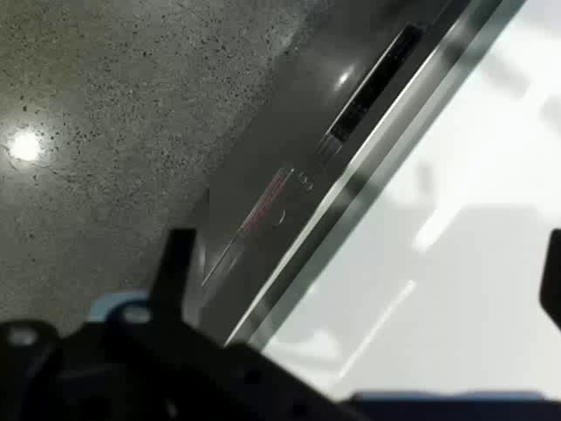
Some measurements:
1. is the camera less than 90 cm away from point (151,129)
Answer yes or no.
no
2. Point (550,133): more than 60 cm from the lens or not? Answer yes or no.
no
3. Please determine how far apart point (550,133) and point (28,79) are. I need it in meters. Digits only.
1.034
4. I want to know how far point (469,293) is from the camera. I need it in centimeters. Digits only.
52.0
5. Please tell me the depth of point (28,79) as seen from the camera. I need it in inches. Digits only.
48.3
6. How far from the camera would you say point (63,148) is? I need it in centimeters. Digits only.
127.3
